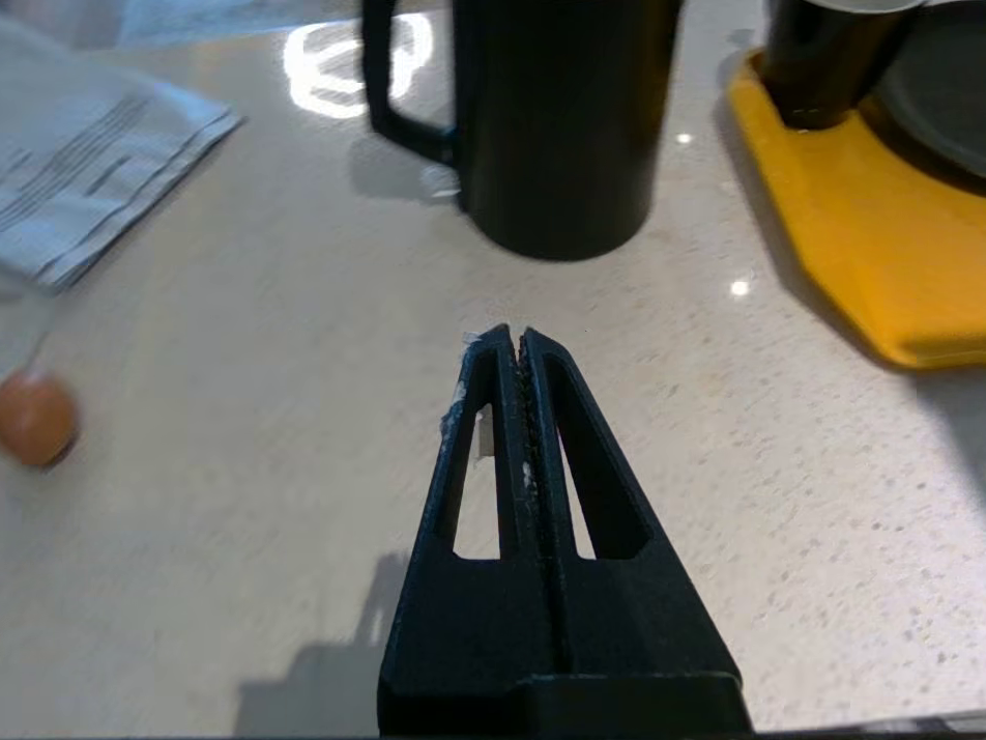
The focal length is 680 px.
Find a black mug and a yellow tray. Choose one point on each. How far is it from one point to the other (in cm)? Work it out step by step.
Black mug: pixel (560, 60), depth ≈ 33.0 cm
Yellow tray: pixel (965, 278), depth ≈ 41.5 cm
Gap across the image ≈ 28.2 cm
Depth gap = 41.5 − 33.0 = 8.5 cm
Straight-line distance = √(gap across the image² + depth gap²) = √(28.2² + 8.5²) = 29.5 cm
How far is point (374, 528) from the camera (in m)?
0.356
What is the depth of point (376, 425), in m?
0.387
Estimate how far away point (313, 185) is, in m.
0.494
